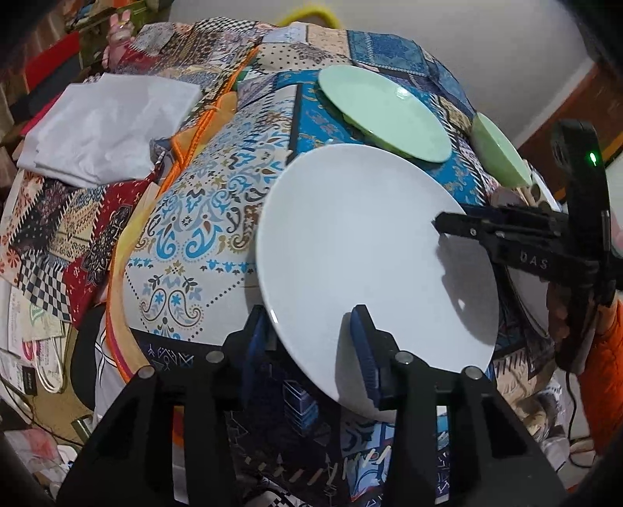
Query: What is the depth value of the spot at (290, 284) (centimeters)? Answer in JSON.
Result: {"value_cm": 11.2}
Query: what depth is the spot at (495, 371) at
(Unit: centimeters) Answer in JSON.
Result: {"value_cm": 13.1}
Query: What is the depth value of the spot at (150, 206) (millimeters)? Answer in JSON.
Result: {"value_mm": 170}
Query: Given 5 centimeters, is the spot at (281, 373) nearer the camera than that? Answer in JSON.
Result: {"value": false}
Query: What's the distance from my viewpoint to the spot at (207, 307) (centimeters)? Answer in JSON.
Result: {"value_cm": 11.7}
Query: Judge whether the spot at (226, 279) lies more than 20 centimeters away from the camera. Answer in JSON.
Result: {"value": false}
